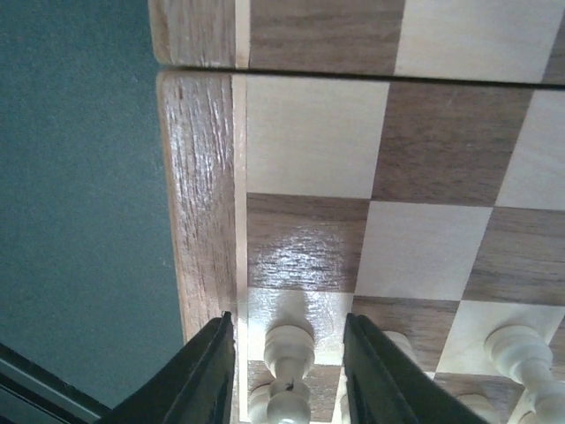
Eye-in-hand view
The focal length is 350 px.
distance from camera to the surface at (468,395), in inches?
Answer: 4.5
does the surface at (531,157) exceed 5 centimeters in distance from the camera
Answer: Yes
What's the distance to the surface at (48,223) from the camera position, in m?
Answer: 0.123
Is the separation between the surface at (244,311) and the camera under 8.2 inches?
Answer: Yes
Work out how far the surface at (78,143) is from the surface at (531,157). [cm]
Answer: 12.6
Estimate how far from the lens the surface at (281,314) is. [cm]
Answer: 10.4
